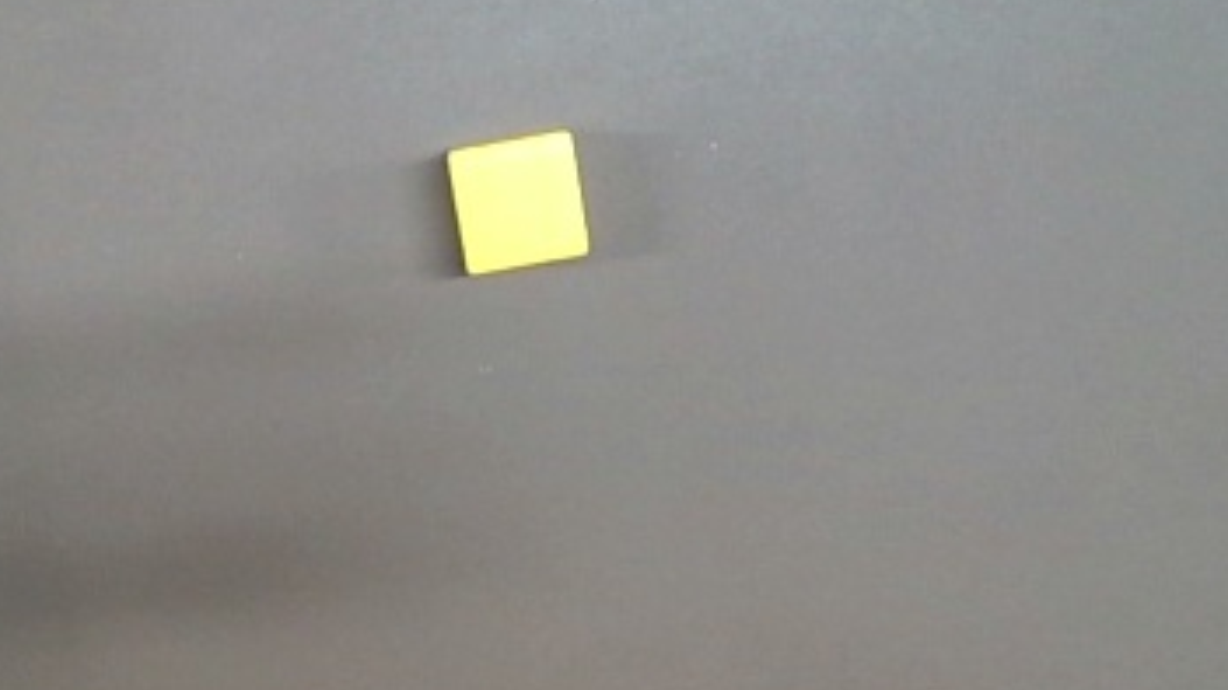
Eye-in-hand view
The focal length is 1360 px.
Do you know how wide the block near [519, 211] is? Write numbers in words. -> Five centimetres.
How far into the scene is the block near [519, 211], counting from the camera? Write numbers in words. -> Fifty-five centimetres.
